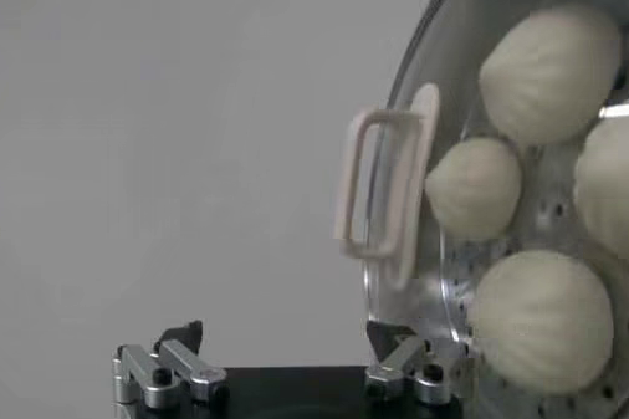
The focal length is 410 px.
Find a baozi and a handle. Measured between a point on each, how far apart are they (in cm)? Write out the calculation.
Baozi: at (540, 321), depth ≈ 20.5 cm
Handle: at (378, 187), depth ≈ 37.1 cm
Difference across the image ≈ 9.4 cm
Depth difference = 37.1 - 20.5 = 16.6 cm
Total distance = sqrt(difference across the image^2 + depth difference^2) = sqrt(9.4^2 + 16.6^2) = 19.1 cm
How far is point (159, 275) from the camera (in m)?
0.565
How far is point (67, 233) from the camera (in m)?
0.558
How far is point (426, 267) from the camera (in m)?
0.363
